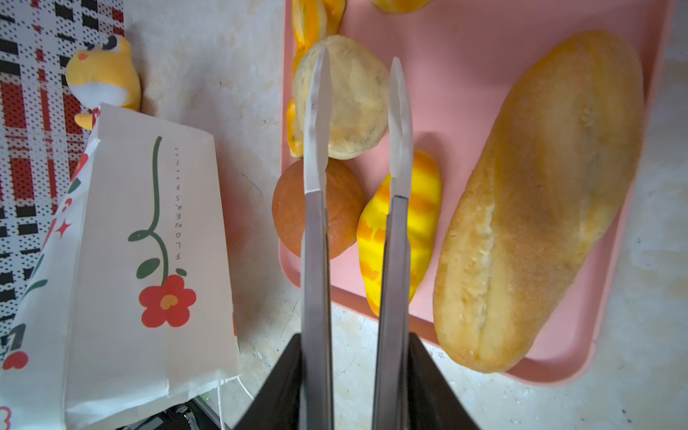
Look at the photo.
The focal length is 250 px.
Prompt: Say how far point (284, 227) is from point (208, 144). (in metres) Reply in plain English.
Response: From point (284, 227) to point (208, 144) it is 0.168 metres.

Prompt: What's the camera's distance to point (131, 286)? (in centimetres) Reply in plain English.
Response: Along the camera's viewing axis, point (131, 286) is 20.1 centimetres out.

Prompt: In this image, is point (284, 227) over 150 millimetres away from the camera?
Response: yes

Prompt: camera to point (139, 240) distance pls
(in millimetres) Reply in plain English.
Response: Point (139, 240) is at a depth of 218 millimetres.

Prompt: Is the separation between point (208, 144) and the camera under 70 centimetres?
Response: yes

